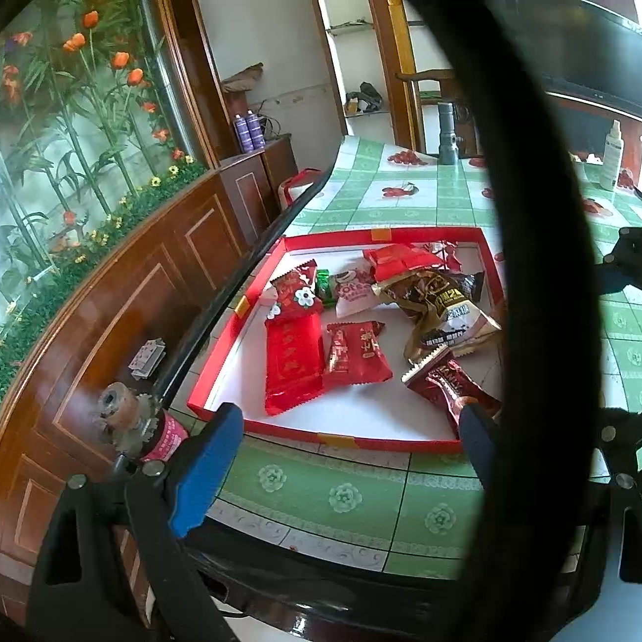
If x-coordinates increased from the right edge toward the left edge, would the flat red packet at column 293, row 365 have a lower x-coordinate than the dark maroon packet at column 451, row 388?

no

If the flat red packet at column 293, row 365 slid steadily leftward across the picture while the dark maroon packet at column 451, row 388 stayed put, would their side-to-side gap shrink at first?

no

